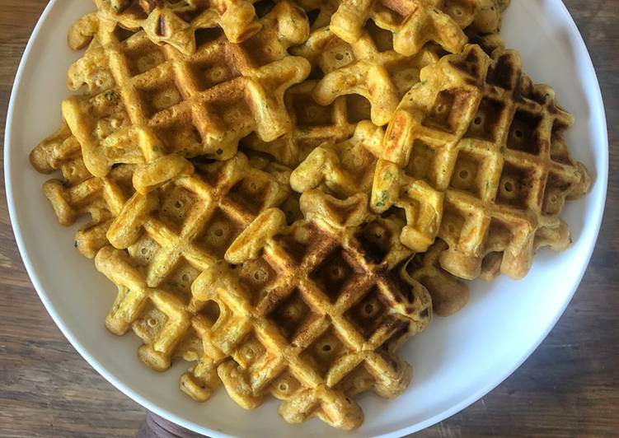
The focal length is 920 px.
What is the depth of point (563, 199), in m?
0.405
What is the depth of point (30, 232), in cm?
41.0
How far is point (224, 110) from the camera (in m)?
0.401
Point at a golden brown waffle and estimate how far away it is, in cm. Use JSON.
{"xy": [311, 311], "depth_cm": 39.8}
